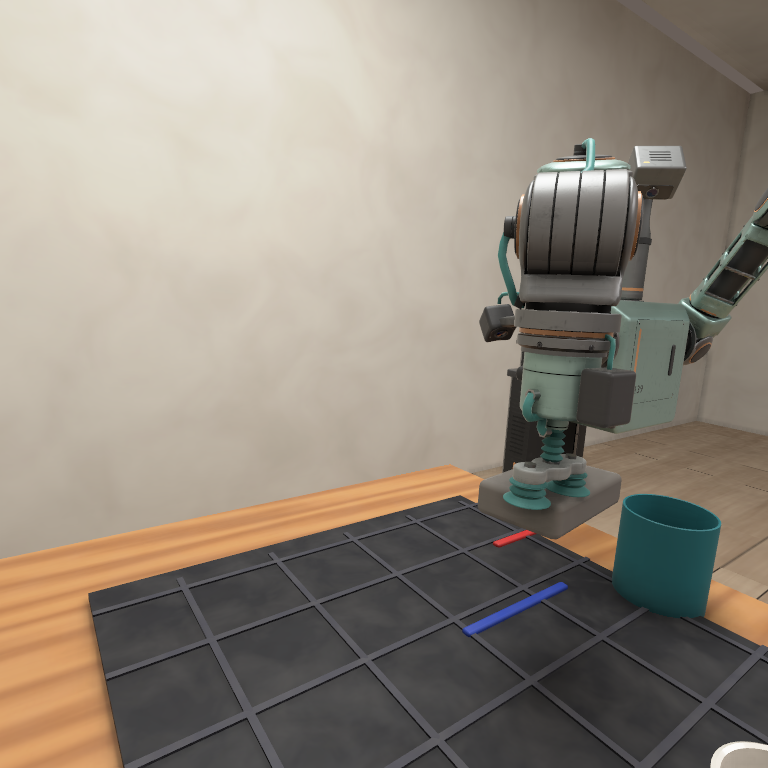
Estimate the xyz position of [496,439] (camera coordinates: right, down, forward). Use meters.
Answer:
(0.731, 0.361, 3.243)

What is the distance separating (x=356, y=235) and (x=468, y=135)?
901 mm

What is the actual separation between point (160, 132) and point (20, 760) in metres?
2.001

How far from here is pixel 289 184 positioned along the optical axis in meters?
2.152

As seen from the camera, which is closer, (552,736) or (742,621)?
(552,736)

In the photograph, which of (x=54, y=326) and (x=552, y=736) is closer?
(x=552, y=736)

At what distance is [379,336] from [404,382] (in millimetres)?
310

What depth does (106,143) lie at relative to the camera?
1747 mm

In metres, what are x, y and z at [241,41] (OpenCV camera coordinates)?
(-0.555, -1.333, 1.942)

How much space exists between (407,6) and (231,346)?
178.6 centimetres

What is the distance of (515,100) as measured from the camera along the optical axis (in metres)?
2.826

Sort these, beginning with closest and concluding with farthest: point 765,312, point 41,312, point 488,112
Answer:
point 41,312 → point 488,112 → point 765,312

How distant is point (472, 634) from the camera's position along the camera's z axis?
452 millimetres

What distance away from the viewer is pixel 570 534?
67.8 cm

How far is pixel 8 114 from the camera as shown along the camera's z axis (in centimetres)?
158.4

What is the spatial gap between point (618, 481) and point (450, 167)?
8.333 feet

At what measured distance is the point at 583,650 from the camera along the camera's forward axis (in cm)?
43.9

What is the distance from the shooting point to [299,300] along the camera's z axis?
89.47 inches

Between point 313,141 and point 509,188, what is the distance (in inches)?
50.38

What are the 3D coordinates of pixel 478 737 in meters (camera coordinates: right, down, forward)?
(0.066, 0.247, 0.349)

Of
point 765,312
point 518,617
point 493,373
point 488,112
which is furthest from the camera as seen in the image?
point 765,312

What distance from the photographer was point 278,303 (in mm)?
2217

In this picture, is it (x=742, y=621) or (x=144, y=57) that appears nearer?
(x=742, y=621)
